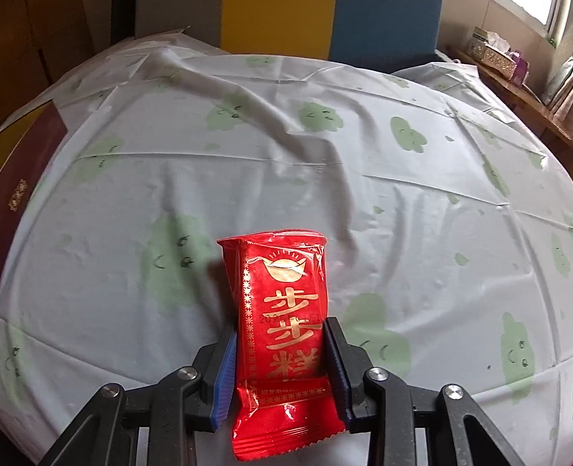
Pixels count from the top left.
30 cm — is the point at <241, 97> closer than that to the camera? Yes
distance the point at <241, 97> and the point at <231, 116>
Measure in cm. 4 cm
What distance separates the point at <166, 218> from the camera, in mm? 160 mm
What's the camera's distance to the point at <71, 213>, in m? 0.16 m
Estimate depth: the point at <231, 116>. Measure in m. 0.24 m
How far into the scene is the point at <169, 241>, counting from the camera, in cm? 15 cm
